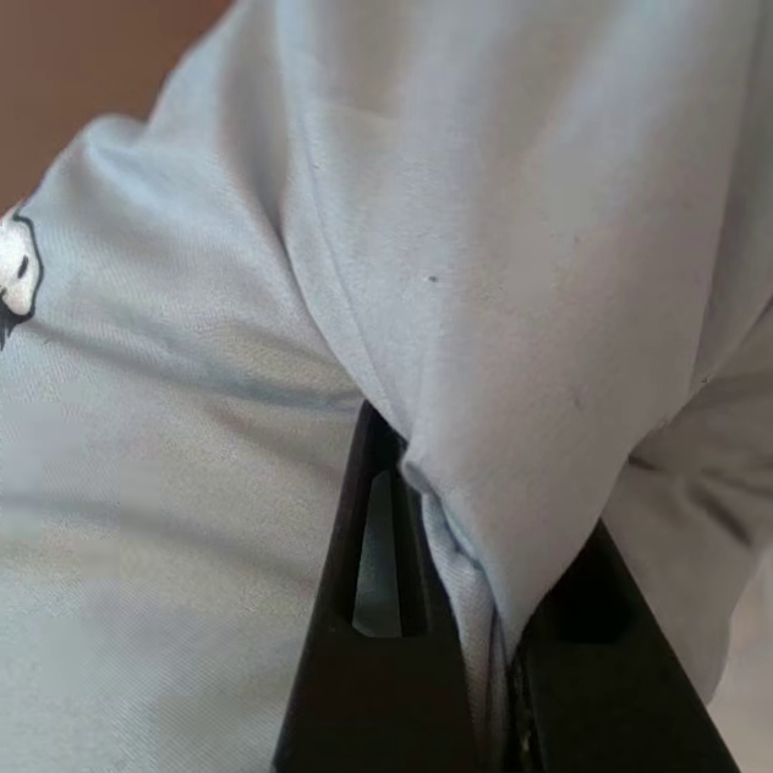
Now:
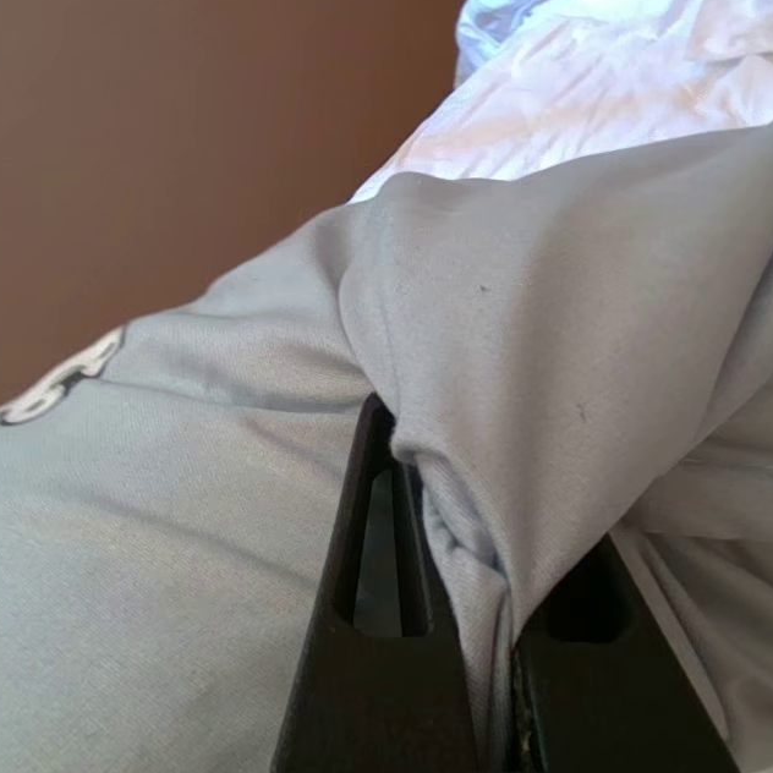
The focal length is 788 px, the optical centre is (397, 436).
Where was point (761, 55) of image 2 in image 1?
out of view
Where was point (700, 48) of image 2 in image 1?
out of view
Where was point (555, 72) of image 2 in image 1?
out of view
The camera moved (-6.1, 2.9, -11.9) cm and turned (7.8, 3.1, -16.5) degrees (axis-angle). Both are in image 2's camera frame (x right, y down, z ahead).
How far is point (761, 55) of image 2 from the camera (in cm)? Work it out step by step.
In image 1: out of view, so can't triangulate
Depth by eye ≈ 74.7 cm
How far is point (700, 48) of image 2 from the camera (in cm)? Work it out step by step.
In image 1: out of view, so can't triangulate
Depth by eye ≈ 79.1 cm
